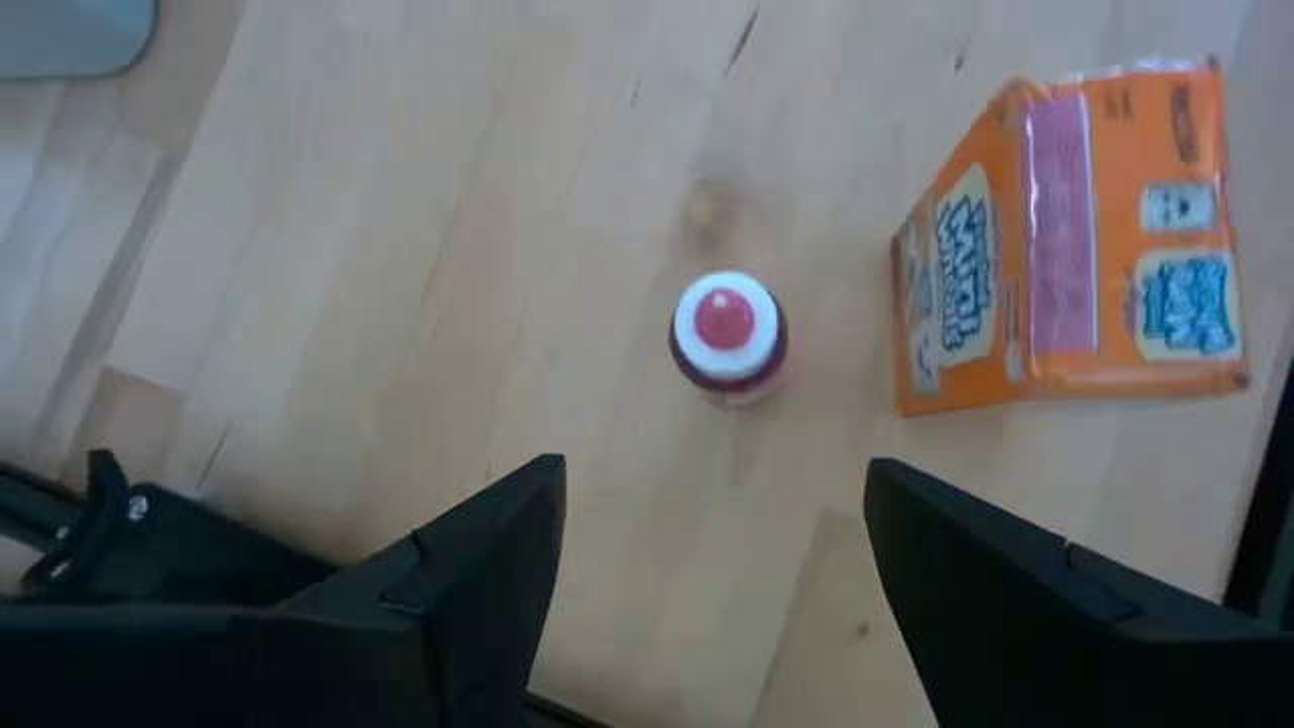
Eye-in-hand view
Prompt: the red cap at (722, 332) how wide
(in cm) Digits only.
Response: 1.6

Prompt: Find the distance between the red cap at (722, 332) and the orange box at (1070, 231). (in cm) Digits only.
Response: 7.9

